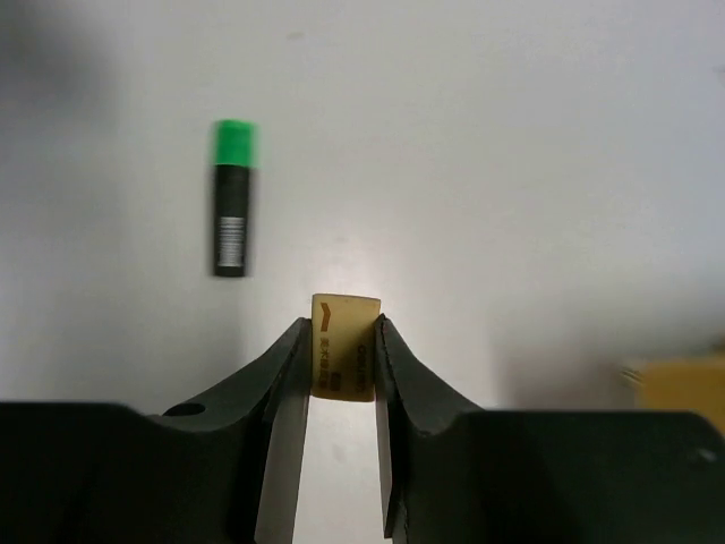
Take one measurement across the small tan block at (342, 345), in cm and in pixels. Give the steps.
Real size ≈ 3.4 cm
Edges: (338, 400), (346, 296)
Size in the image = √((346 − 338)² + (400 − 296)²) = 104 px
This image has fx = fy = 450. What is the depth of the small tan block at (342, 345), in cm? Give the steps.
Depth = focal length × real size / size in the image = 450 × 3.4 / 104 = 14.7 cm
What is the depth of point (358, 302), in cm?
14.3
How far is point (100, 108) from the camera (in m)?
0.290
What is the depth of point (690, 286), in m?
0.393
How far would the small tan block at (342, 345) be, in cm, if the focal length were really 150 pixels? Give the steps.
Depth = focal length × real size / size in the image = 150 × 3.4 / 104 = 4.9 cm
